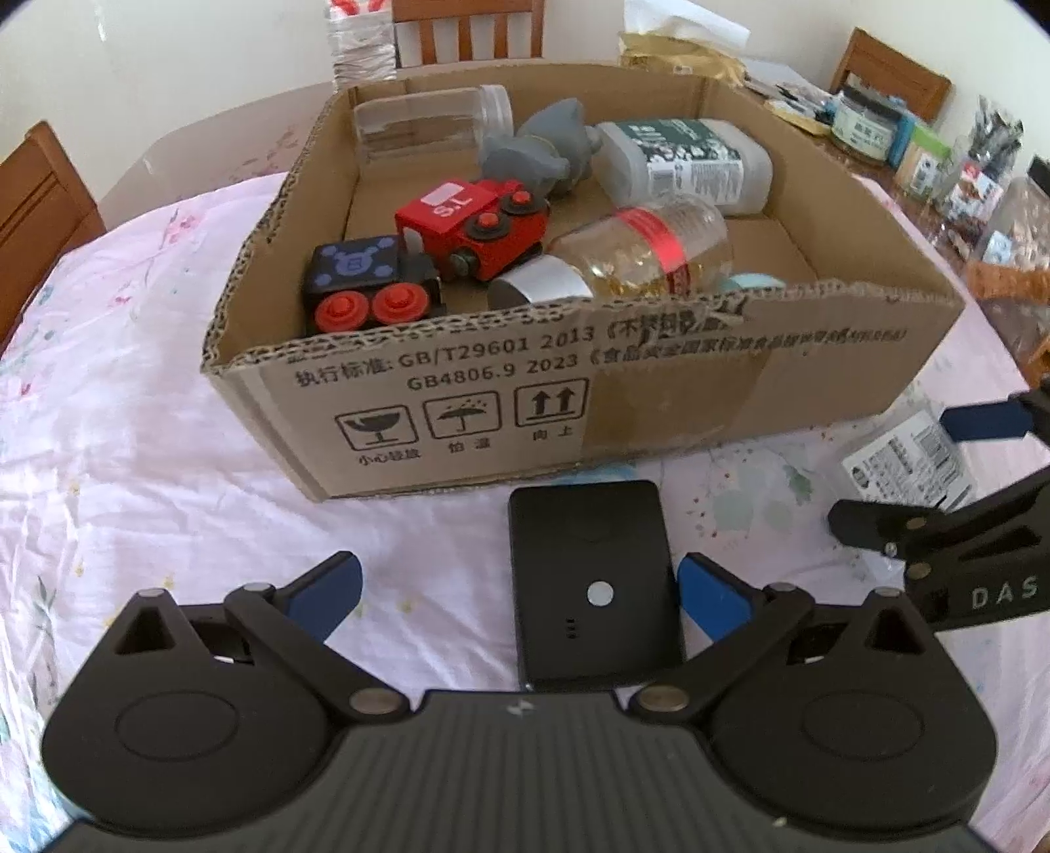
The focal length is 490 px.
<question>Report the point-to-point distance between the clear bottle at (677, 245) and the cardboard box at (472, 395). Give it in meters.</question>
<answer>0.093</answer>
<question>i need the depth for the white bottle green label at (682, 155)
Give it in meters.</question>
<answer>0.202</answer>
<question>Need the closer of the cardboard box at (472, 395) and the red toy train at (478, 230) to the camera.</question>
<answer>cardboard box</answer>
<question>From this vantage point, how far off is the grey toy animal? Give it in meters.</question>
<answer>0.203</answer>
